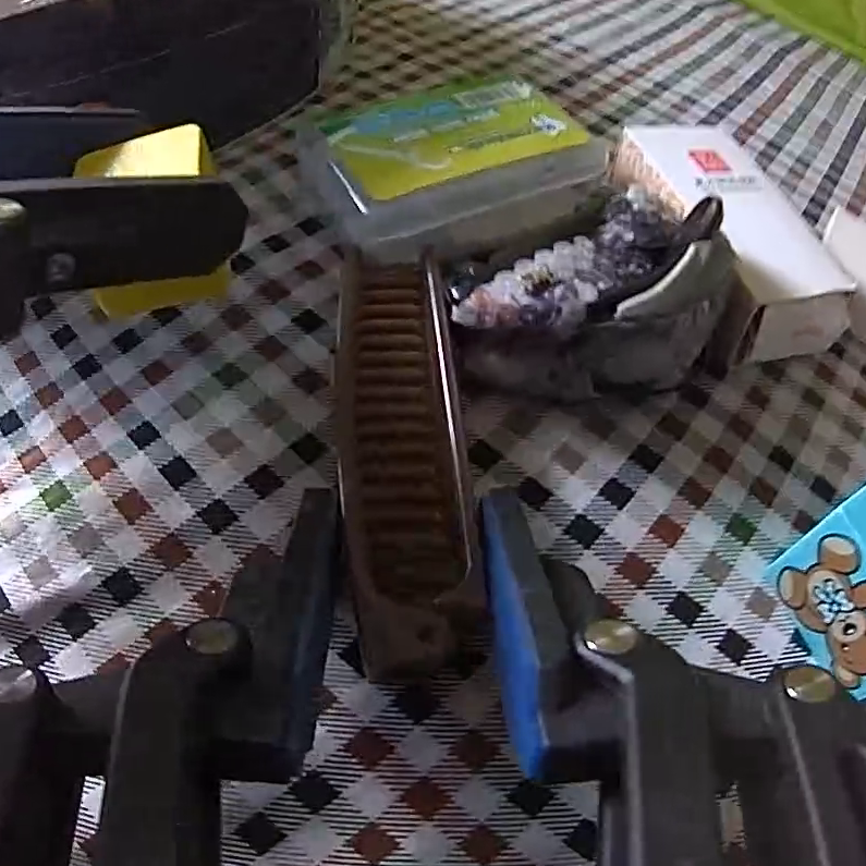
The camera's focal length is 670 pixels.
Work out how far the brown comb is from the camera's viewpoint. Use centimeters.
The brown comb has a depth from the camera of 12.6 centimetres.
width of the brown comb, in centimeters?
The true width of the brown comb is 2.3 centimetres.
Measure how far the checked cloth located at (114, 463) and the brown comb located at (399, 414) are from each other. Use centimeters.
The real-world distance between the checked cloth located at (114, 463) and the brown comb located at (399, 414) is approximately 6.4 centimetres.
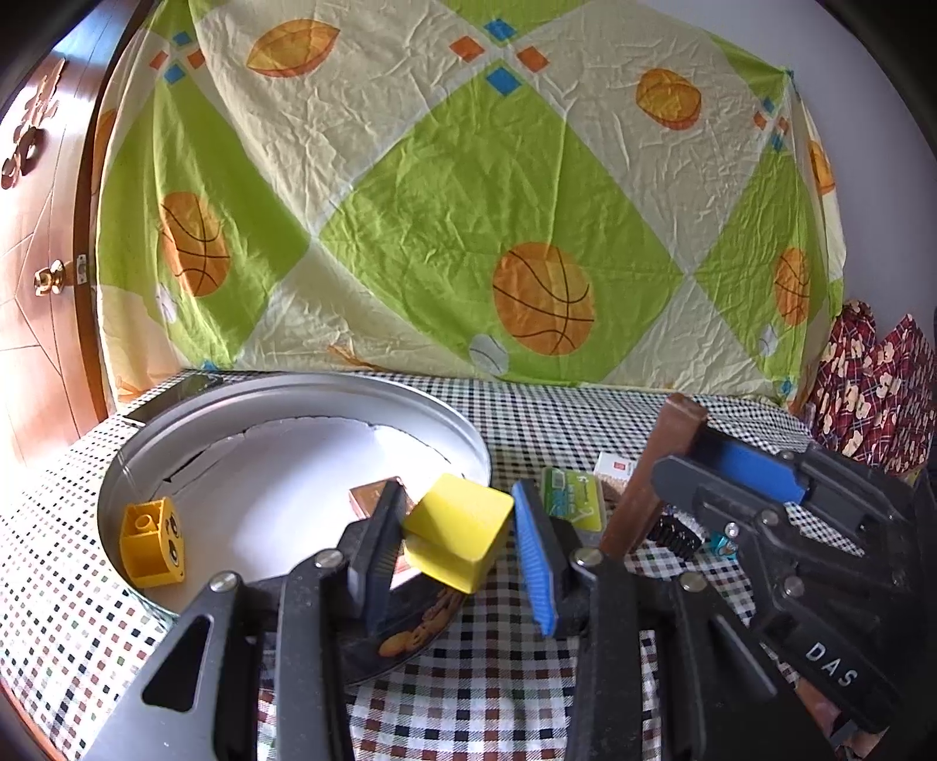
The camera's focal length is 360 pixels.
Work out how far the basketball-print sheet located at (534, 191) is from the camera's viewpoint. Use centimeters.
The basketball-print sheet has a depth from the camera of 39.3 centimetres.
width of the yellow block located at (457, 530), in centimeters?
The true width of the yellow block located at (457, 530) is 3.0 centimetres.
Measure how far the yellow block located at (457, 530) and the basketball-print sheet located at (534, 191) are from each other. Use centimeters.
The real-world distance between the yellow block located at (457, 530) and the basketball-print sheet located at (534, 191) is approximately 43.2 centimetres.
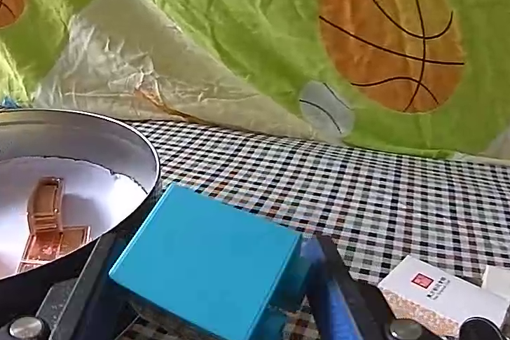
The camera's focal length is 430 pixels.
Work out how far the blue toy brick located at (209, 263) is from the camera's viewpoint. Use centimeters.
The blue toy brick located at (209, 263) has a depth from the camera of 9.6 centimetres.
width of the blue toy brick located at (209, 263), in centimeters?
The true width of the blue toy brick located at (209, 263) is 4.2 centimetres.
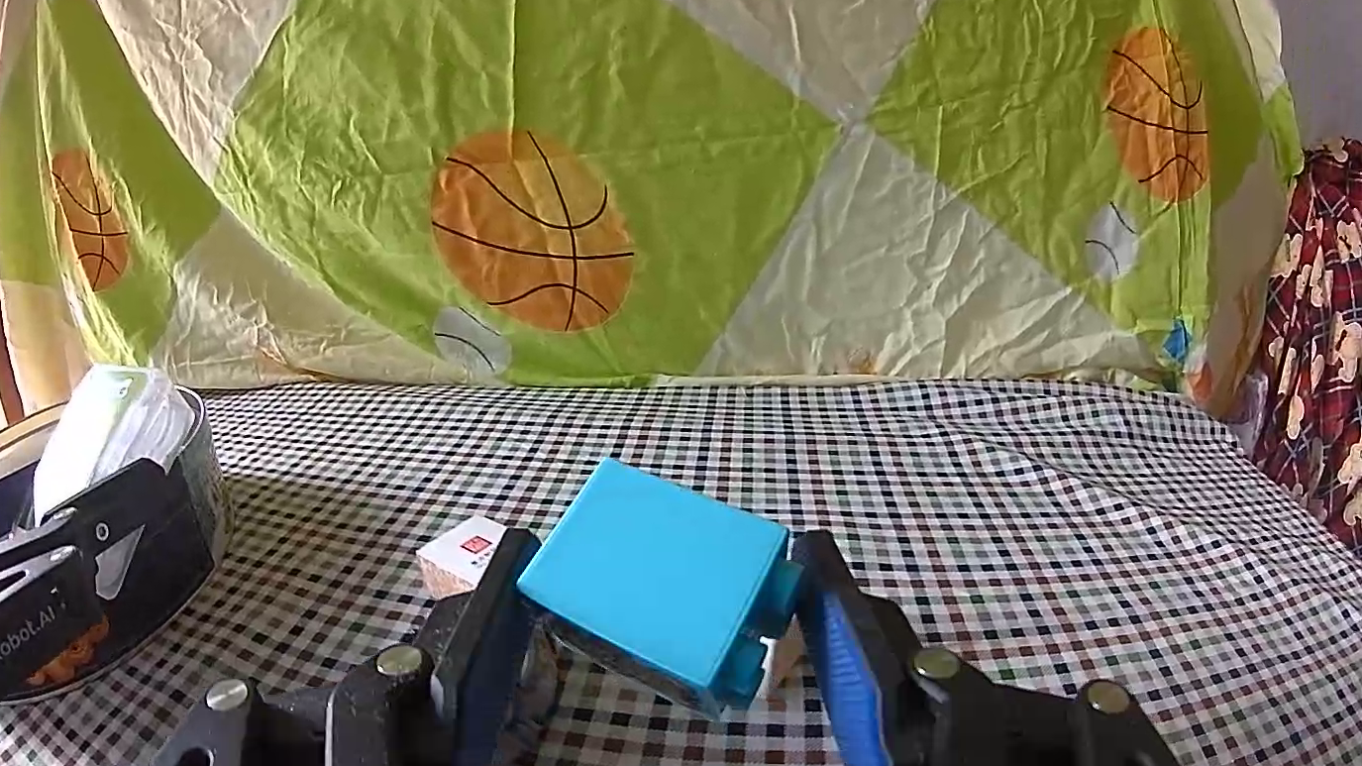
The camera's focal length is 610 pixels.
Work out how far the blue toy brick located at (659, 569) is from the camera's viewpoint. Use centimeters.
The blue toy brick located at (659, 569) has a depth from the camera of 9.7 centimetres.
